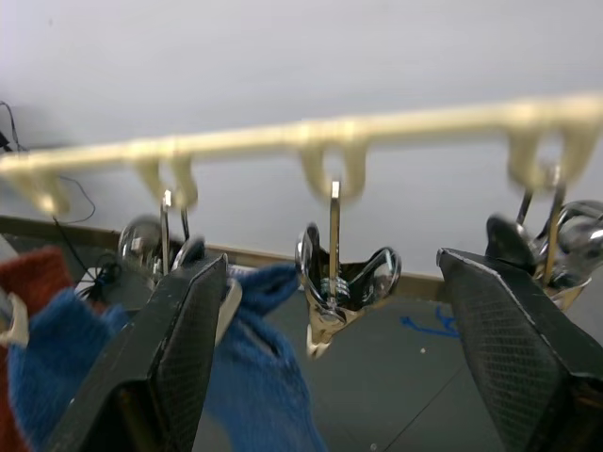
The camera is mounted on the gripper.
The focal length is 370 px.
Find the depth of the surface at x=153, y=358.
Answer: That's 0.061 meters.
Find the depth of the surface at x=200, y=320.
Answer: That's 0.080 meters.
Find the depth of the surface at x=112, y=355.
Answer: That's 0.064 meters.
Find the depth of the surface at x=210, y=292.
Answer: That's 0.091 meters.
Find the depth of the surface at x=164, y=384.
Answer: That's 0.062 meters.
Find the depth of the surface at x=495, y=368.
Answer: That's 0.076 meters.
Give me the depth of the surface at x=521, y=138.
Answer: That's 0.105 meters.
